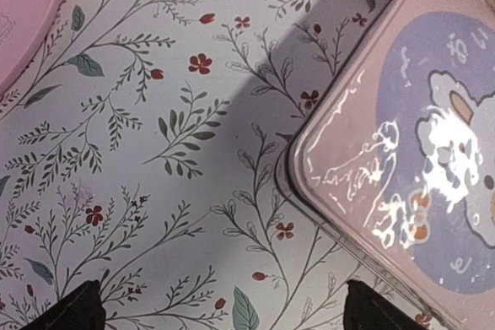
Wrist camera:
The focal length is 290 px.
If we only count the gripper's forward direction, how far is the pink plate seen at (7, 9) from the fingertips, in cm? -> 19.7 centimetres.
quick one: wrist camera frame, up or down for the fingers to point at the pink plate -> Up.
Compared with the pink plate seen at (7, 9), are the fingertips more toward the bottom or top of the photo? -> Bottom.
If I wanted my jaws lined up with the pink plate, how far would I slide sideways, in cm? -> Left: 22.7 centimetres.
